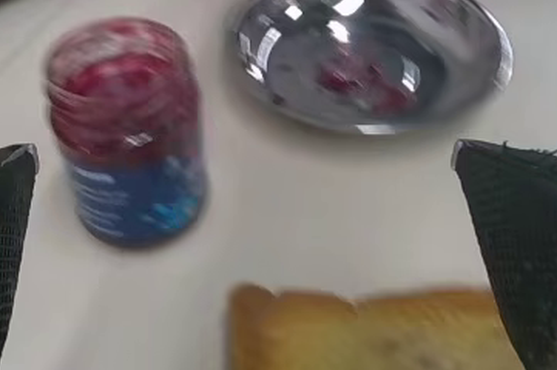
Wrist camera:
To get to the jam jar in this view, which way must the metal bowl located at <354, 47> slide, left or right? left
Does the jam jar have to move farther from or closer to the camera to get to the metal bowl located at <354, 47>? farther
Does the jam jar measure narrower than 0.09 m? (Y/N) Y
